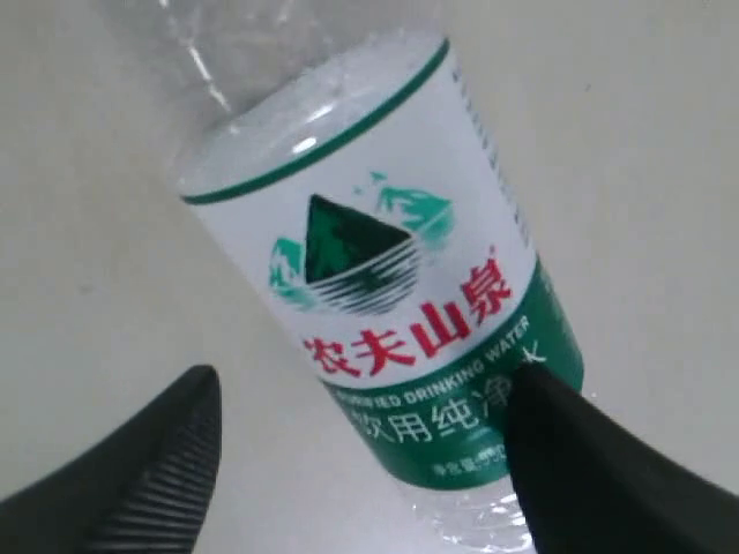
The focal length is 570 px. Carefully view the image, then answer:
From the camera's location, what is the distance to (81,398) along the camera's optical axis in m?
0.147

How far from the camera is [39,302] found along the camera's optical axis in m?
0.137

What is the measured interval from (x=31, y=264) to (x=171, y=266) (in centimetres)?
3.0

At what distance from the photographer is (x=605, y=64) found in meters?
0.168

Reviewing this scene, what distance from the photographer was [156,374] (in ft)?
0.499

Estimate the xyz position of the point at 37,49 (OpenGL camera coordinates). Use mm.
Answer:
(-70, 43, -121)

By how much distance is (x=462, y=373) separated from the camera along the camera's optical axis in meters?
0.110

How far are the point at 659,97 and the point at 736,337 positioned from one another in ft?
0.369

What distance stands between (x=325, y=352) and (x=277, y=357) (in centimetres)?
5.5

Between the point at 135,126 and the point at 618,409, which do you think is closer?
the point at 135,126

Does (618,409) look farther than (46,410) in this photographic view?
Yes

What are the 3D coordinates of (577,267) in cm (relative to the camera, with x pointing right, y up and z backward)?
(7.0, -0.5, -19.0)

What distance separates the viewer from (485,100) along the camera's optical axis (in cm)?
15.9

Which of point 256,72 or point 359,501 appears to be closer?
point 256,72

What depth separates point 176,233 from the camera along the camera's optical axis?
14.2 centimetres

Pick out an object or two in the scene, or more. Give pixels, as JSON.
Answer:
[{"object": "label", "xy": [405, 290]}]

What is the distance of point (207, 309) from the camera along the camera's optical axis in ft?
0.496

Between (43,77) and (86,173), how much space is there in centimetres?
2.2
